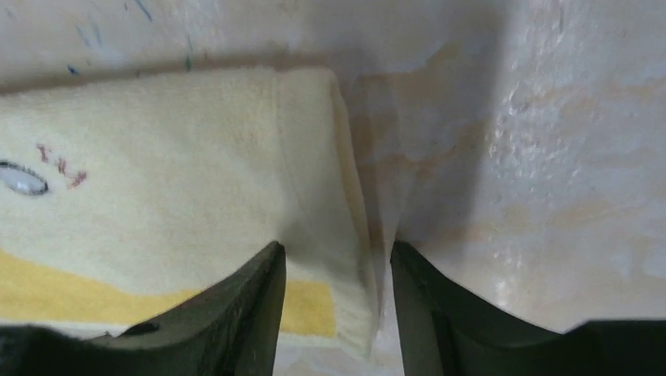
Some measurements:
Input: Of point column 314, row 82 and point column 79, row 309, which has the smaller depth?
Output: point column 314, row 82
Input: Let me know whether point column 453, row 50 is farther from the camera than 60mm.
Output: yes
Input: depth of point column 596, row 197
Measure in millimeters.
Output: approx. 121mm
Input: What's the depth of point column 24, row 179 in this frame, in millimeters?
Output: approx. 161mm
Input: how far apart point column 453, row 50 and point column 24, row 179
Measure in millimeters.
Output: approx. 162mm
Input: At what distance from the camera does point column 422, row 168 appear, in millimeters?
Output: approx. 129mm
